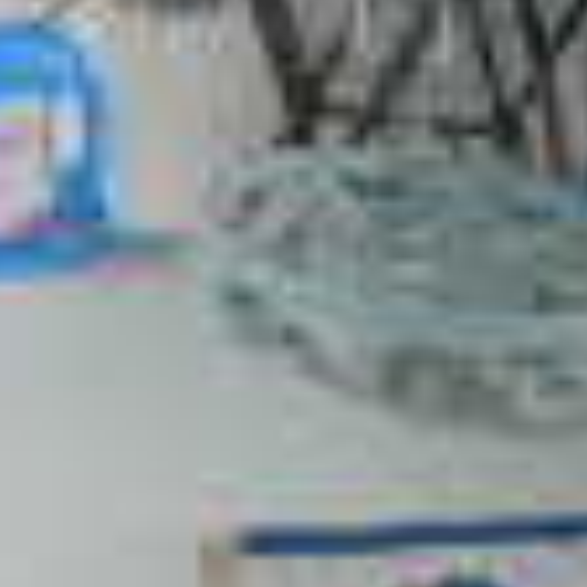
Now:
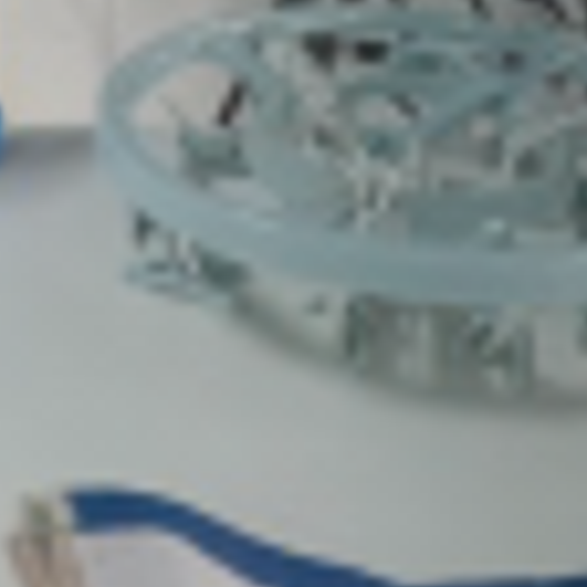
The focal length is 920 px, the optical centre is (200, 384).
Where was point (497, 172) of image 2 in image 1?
[481, 280]
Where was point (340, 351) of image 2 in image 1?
[376, 389]
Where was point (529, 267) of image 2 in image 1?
[512, 328]
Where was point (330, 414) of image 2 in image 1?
[375, 426]
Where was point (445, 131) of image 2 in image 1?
[443, 249]
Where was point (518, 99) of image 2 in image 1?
[499, 227]
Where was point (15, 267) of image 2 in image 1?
[137, 325]
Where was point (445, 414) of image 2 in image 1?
[453, 430]
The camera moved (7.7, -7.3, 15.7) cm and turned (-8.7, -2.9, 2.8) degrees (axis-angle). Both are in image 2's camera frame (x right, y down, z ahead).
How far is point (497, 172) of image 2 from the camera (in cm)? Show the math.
Match in image 1: (481, 280)
Lens distortion: too large to triangulate
Estimated depth ≈ 43.6 cm
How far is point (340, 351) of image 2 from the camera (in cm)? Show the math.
Match in image 1: (376, 389)
Lens distortion: small
With the camera's turn undone = (376, 389) rotated by (8.7, 2.9, -2.8) degrees = (424, 238)
Parallax in y = 238 - 351 = -113 px
Pixels from centre = 238 - 384 = -146 px
Depth = (focal length · move down - pixels from centre · move ahead) / parallax = (920 · (-7.3) - (-146) · 15.7) / (-113) = (-6716 - (-2292.2)) / (-113) = -4423.8 / (-113) = 39.1 cm
